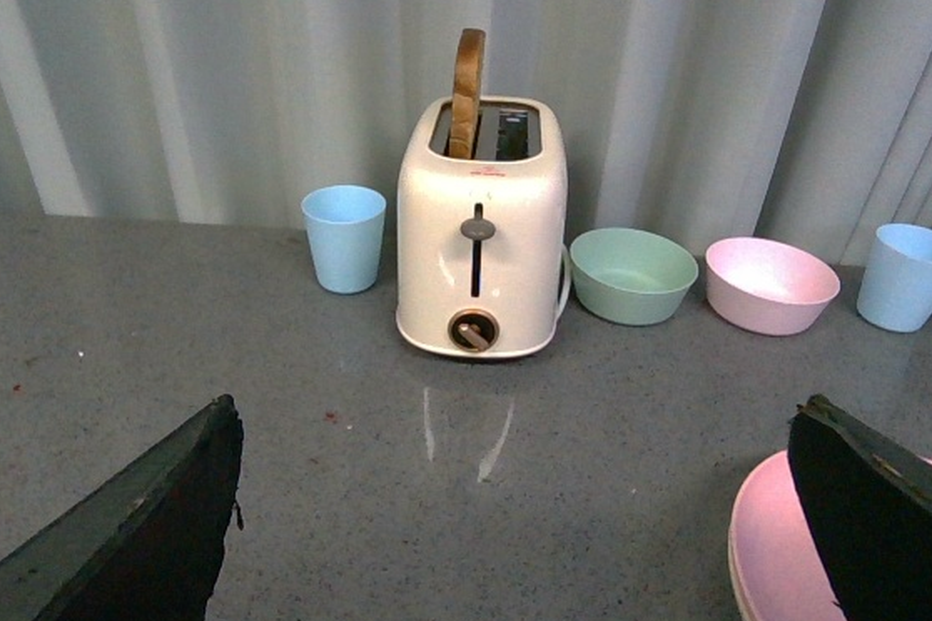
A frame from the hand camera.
[request] Check the distance from my fingertips to the toaster seen at column 481, row 247. Use cm. Use a full sentence.
[reply] Distance from the claw tips to the toaster seen at column 481, row 247 is estimated at 38.9 cm.
